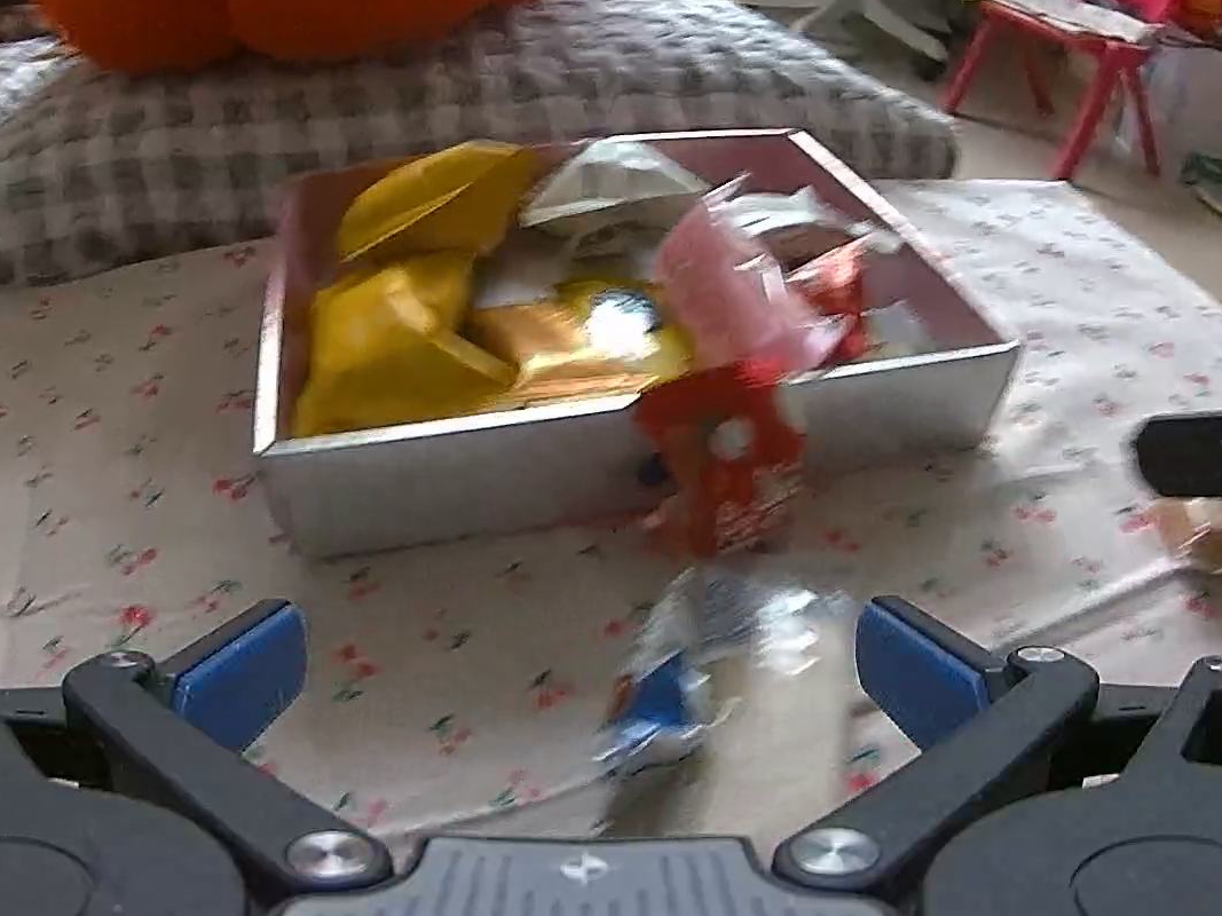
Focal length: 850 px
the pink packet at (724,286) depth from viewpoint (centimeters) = 28.7
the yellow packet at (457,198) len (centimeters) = 6.2
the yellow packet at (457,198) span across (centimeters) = 3.5
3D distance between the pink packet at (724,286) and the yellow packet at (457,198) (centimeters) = 10.0
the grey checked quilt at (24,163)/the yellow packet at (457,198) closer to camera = yellow packet
